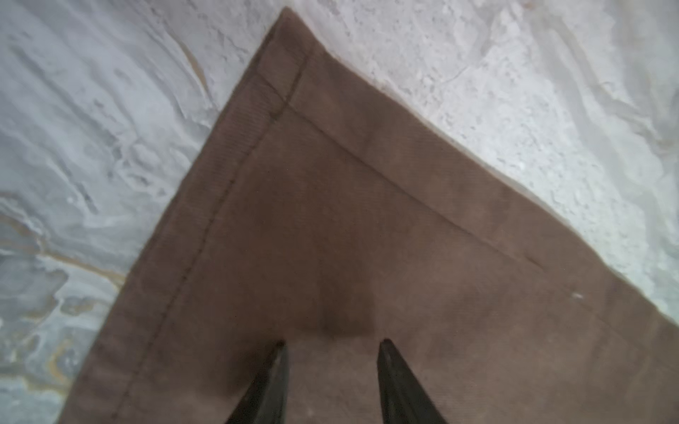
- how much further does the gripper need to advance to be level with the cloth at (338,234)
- Roughly 0.025m.
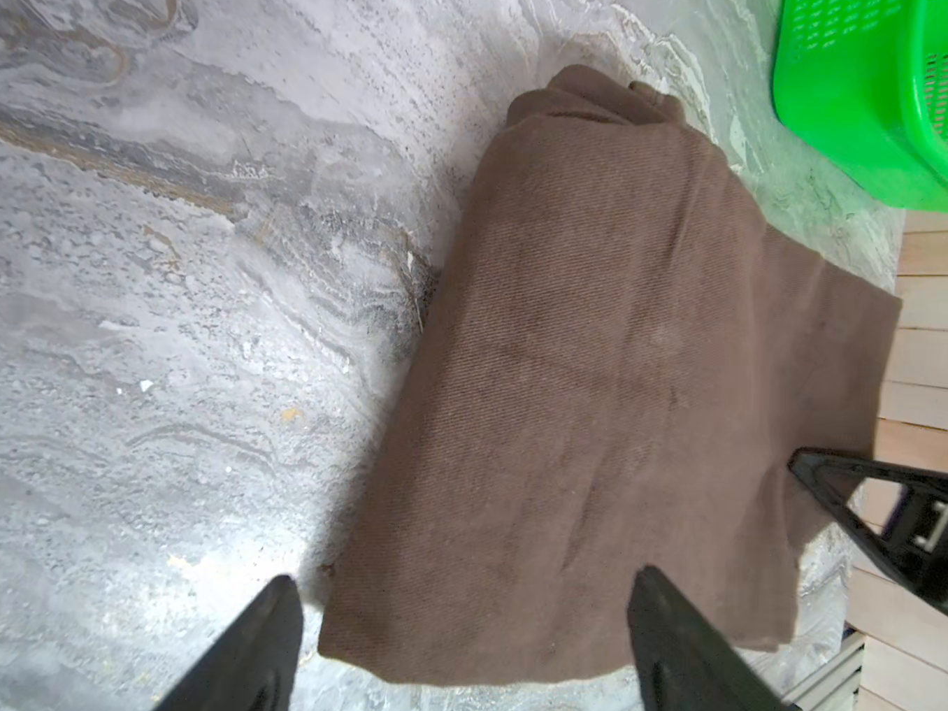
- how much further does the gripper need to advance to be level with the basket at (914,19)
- Roughly 0.262m.
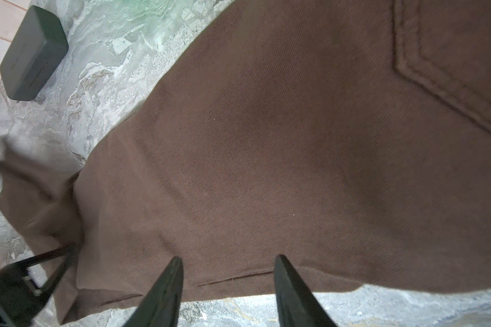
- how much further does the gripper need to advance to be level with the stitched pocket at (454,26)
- Roughly 0.032m.
